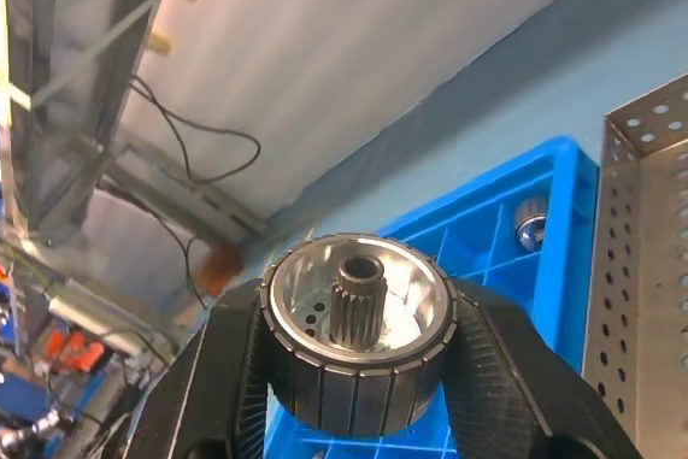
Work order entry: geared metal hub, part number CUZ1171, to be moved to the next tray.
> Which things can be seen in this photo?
Gripper fingers, metal parts, blue divided tray, perforated metal tray, cables
> Do you know how wide the shiny roller at pixel (x=358, y=341) is? (in inches) Tell me briefly.
The shiny roller at pixel (x=358, y=341) is roughly 1.2 inches across.
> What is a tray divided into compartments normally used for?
It is used for keeping small parts sorted and separate.
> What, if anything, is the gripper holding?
It is holding a round metal part with a toothed shaft in its centre.
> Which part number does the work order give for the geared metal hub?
CUZ1171
